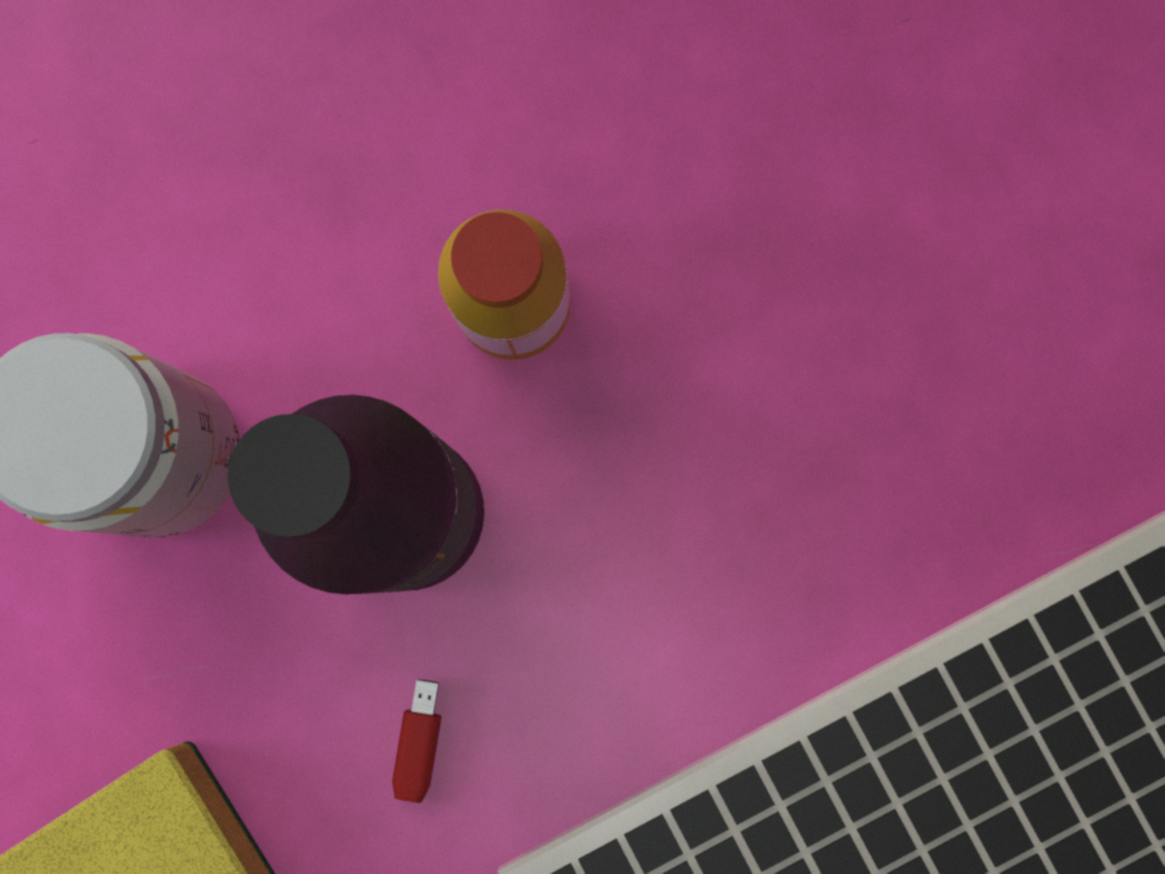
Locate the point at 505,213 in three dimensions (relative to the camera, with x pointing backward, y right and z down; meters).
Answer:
(-0.552, -0.026, -0.074)

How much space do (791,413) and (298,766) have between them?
9.05 inches

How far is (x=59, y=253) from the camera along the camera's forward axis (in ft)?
2.13

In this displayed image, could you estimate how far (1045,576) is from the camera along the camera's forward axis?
0.62 metres

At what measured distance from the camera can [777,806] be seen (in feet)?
2.01

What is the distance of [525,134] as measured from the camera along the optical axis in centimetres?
64.9

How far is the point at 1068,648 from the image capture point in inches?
24.20

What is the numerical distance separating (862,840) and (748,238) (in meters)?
0.23

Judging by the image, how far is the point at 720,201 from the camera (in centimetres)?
64.5

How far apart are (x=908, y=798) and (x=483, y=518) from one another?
0.19 m

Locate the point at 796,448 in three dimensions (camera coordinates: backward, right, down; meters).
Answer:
(-0.637, 0.082, 0.004)

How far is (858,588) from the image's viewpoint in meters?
0.63

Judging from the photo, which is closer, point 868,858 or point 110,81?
point 868,858

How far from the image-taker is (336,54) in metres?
0.65

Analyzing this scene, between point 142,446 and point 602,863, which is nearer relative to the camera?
point 142,446

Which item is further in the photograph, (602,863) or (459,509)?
(602,863)

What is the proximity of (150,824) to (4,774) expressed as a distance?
0.249ft
